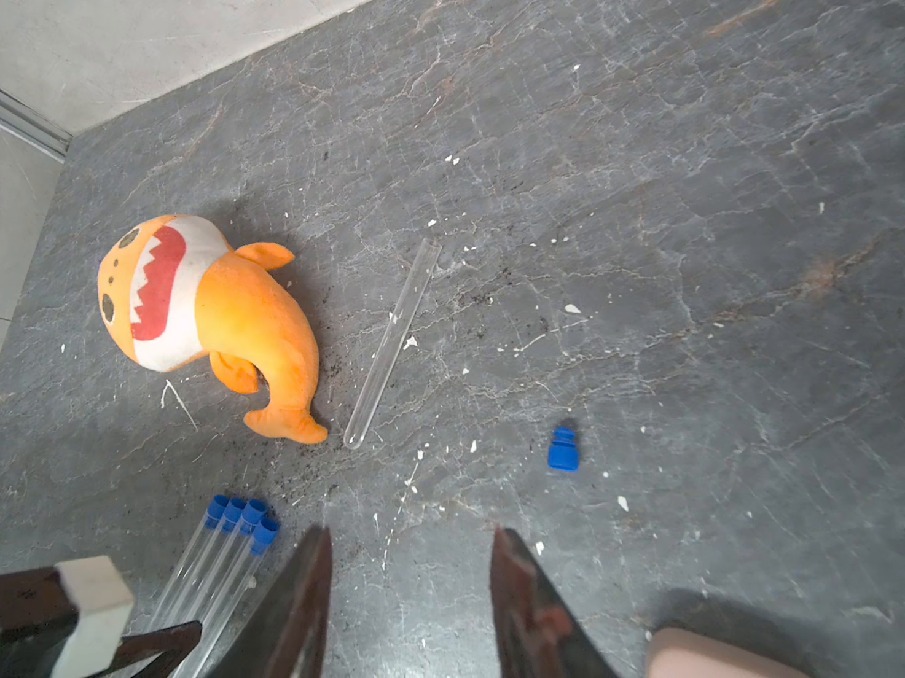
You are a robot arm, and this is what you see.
the blue stopper at (565, 454) approach depth from fingertips: 0.107 m
the test tube at (430, 249) offset from gripper (L/R): 0.009 m to the right
fingertips to the orange shark plush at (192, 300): 0.265 m
the blue stopper at (565, 454) horizontal side vs hand: Right
